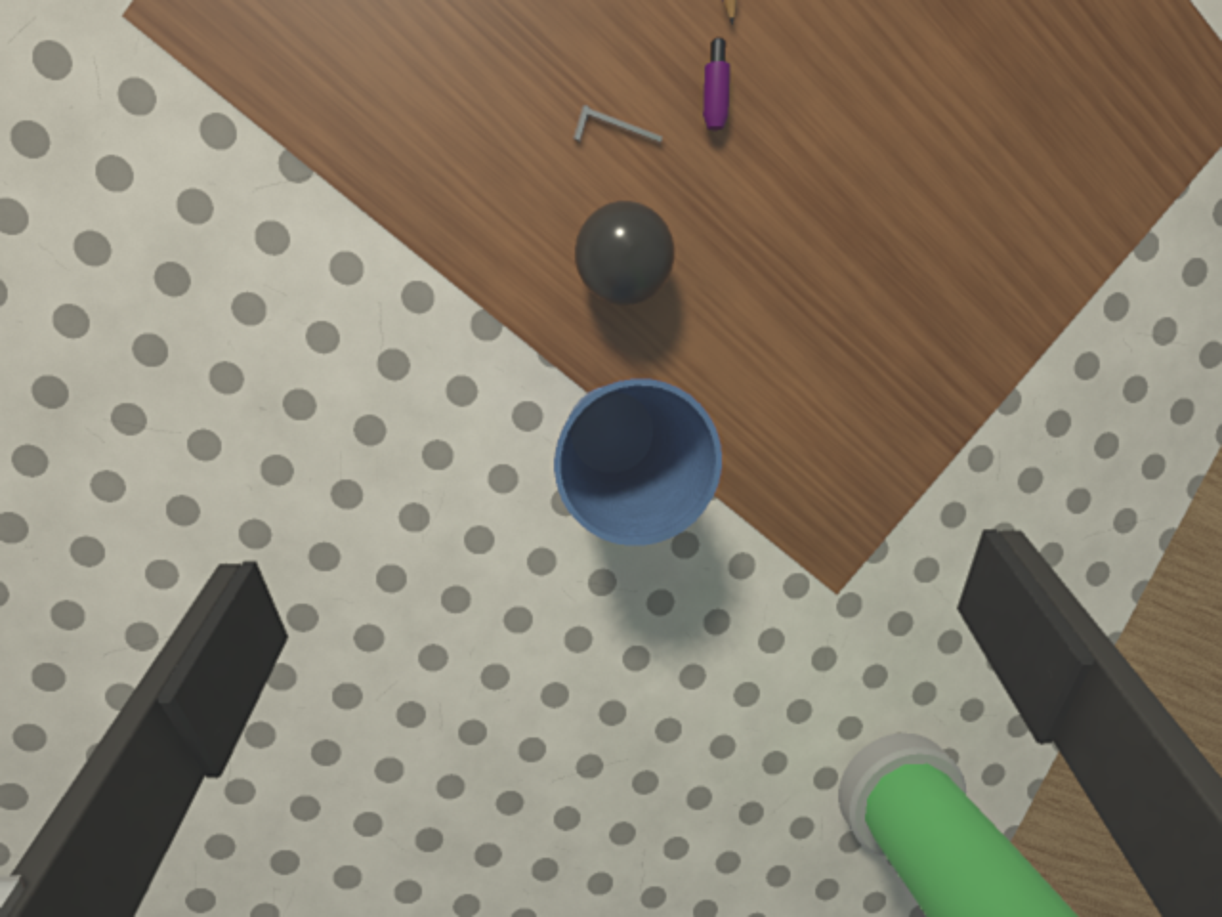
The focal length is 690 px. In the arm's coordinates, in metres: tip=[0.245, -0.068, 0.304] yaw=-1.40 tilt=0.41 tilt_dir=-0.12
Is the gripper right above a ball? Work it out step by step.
Ball: at (625, 253)
Spot straight below the gripper: (545, 390)
Error right in the image ≈ 0.044 m
Error up in the image ≈ 0.076 m
Image right, in the arm's axes = (cos(yaw), sin(yaw)) = (cos(-1.40), sin(-1.40)) = (0.170, -0.985)
Image up, in the arm's axes = (-sin(yaw), cos(yaw)) = (0.985, 0.170)
Move = error right * image right + error up * image up = 0.044 * (0.170, -0.985) + 0.076 * (0.985, 0.170) = (0.082, -0.030) m
New position = tip + move = (0.245, -0.068) + (0.082, -0.030) = (0.327, -0.098) m
Length of the move = sqrt(0.082^2 + (-0.030)^2) = 0.087 m
Lined up (within 0.02 m)? 0.087 >= 0.02, so no
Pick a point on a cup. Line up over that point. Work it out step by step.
Cup: at (636, 461)
Spot straight below the gripper: (545, 390)
Error right in the image ≈ 0.055 m
Error up in the image ≈ -0.047 m
Image right, in the arm's axes = (cos(yaw), sin(yaw)) = (cos(-1.40), sin(-1.40)) = (0.170, -0.985)
Image up, in the arm's axes = (-sin(yaw), cos(yaw)) = (0.985, 0.170)
Move = error right * image right + error up * image up = 0.055 * (0.170, -0.985) + (-0.047) * (0.985, 0.170) = (-0.037, -0.062) m
New position = tip + move = (0.245, -0.068) + (-0.037, -0.062) = (0.208, -0.130) m
Length of the move = sqrt((-0.037)^2 + (-0.062)^2) = 0.072 m
Already lined up (within 0.02 m)? 0.072 >= 0.02, so no
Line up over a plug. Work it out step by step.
Plug: at (716, 86)
Spot straight below the gripper: (545, 390)
Error right in the image ≈ 0.106 m
Error up in the image ≈ 0.168 m
Image right, in the arm's axes = (cos(yaw), sin(yaw)) = (cos(-1.40), sin(-1.40)) = (0.170, -0.985)
Image up, in the arm's axes = (-sin(yaw), cos(yaw)) = (0.985, 0.170)
Move = error right * image right + error up * image up = 0.106 * (0.170, -0.985) + 0.168 * (0.985, 0.170) = (0.184, -0.076) m
New position = tip + move = (0.245, -0.068) + (0.184, -0.076) = (0.429, -0.144) m
Length of the move = sqrt(0.184^2 + (-0.076)^2) = 0.199 m
Already lined up (within 0.02 m)? 0.199 >= 0.02, so no
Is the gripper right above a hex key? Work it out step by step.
Hex key: at (613, 123)
Spot straight below the gripper: (545, 390)
Error right in the image ≈ 0.048 m
Error up in the image ≈ 0.153 m
Image right, in the arm's axes = (cos(yaw), sin(yaw)) = (cos(-1.40), sin(-1.40)) = (0.170, -0.985)
Image up, in the arm's axes = (-sin(yaw), cos(yaw)) = (0.985, 0.170)
Move = error right * image right + error up * image up = 0.048 * (0.170, -0.985) + 0.153 * (0.985, 0.170) = (0.159, -0.021) m
New position = tip + move = (0.245, -0.068) + (0.159, -0.021) = (0.404, -0.089) m
Length of the move = sqrt(0.159^2 + (-0.021)^2) = 0.160 m
Lined up (within 0.02 m)? 0.160 >= 0.02, so no
